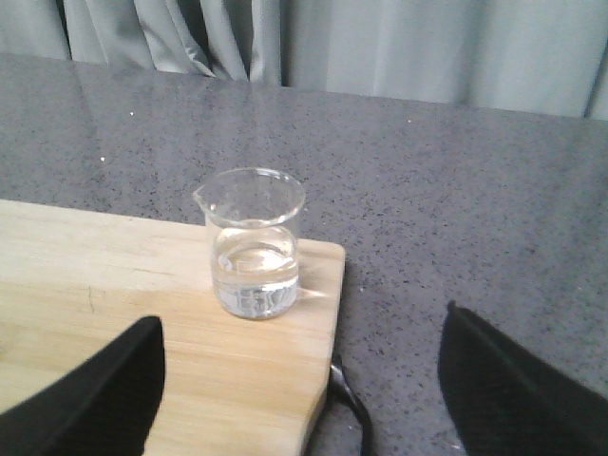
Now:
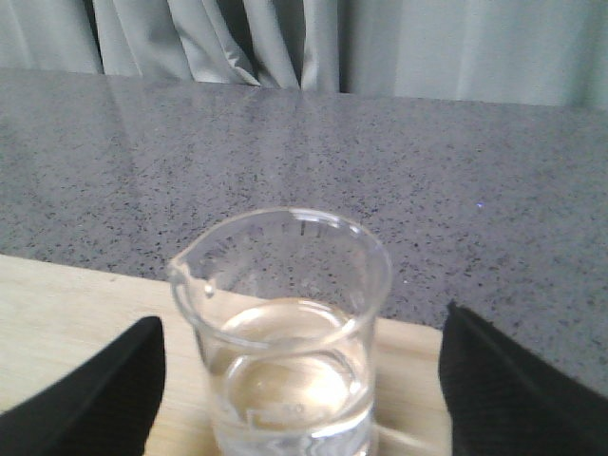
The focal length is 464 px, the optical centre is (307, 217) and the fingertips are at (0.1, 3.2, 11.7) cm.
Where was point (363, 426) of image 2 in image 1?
[293, 287]
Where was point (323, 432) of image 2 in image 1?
[272, 282]
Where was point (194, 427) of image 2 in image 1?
[203, 293]
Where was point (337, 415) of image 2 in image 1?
[278, 271]
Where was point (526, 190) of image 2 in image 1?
[410, 165]
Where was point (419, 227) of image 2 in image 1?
[335, 189]
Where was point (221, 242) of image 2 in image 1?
[216, 187]
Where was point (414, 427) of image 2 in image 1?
[320, 288]
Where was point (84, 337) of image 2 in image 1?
[120, 252]
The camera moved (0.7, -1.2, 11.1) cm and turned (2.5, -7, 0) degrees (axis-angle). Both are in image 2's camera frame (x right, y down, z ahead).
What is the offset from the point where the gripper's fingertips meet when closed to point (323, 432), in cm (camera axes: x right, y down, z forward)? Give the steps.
Match in image 1: (272, 282)
Lens distortion: small
Without the rotation = (272, 282) rotated by (-2.5, 7, 0) degrees = (329, 303)
Parallax in y = 303 - 432 = -129 px
Pixels from centre = 303 - 217 = 86 px
Depth = (focal length * move down - pixels from centre * move ahead) / parallax = (464 * (-1.2) - 86 * 11.1) / (-129) = (-556.8 - 954.6) / (-129) = -1511.4 / (-129) = 11.7 cm
Right of the camera = (x - centre x) * depth / focal length = (323 - 307) * 11.7 / 464 = 0.4 cm
Down from the camera = (y - centre y) * depth / focal length = (432 - 217) * 11.7 / 464 = 5.4 cm
Offset = (right, down, depth) - fingertips = (0.4, 5.4, 11.7) - (0.1, 3.2, 11.7) = (0.3, 2.2, 0.0) cm
Would closing now pinch that exact spot? no
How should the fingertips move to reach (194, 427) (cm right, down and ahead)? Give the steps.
Match in image 1: (203, 293)
Lens distortion: small
Without the rotation = (203, 293) rotated by (-2.5, 7, 0) degrees = (261, 312)
Parallax in y = 312 - 427 = -115 px
Pixels from centre = 312 - 217 = 95 px
Depth = (focal length * move down - pixels from centre * move ahead) / parallax = (464 * (-1.2) - 95 * 11.1) / (-115) = (-556.8 - 1054.5) / (-115) = -1611.3 / (-115) = 14.0 cm
Right of the camera = (x - centre x) * depth / focal length = (194 - 307) * 14.0 / 464 = -3.4 cm
Down from the camera = (y - centre y) * depth / focal length = (427 - 217) * 14.0 / 464 = 6.3 cm
Offset = (right, down, depth) - fingertips = (-3.4, 6.3, 14.0) - (0.1, 3.2, 11.7) = (-3.5, 3.1, 2.3) cm
Would closing now pinch that exact spot? no
